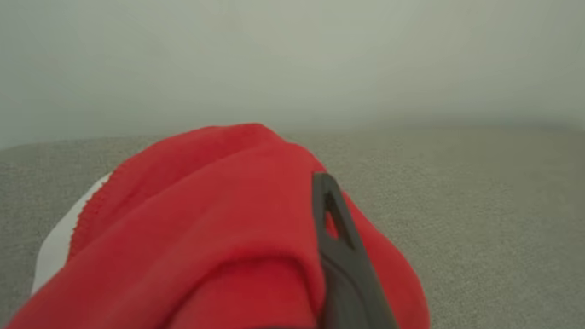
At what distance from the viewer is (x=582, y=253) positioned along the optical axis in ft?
0.863

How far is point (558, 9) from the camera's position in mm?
479

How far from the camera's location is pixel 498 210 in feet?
0.906

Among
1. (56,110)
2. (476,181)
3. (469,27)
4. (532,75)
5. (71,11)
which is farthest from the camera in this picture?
(532,75)

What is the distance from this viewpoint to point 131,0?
1.159ft

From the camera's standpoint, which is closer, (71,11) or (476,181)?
(476,181)

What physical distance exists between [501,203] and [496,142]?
0.295 feet

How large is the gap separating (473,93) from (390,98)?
0.128m

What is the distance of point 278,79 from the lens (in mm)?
449

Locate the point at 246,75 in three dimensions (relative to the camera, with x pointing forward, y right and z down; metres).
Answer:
(0.434, -0.048, -0.092)

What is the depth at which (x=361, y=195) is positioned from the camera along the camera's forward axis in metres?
0.260

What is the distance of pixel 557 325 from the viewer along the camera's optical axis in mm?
215

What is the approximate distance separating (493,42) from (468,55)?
0.033 meters

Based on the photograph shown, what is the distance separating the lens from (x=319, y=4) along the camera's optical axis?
0.401m

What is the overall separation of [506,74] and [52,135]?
54.2 cm

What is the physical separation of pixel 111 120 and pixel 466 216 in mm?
345

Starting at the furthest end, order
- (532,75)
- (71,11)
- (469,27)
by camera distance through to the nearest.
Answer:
(532,75) > (469,27) > (71,11)

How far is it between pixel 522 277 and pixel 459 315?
5.9 cm

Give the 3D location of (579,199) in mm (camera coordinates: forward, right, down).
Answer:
(315, 232, 28)

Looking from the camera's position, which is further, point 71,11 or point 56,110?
point 56,110

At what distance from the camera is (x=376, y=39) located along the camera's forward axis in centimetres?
44.7

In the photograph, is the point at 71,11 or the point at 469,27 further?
the point at 469,27

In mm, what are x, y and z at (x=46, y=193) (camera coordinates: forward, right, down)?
(213, -123, 14)
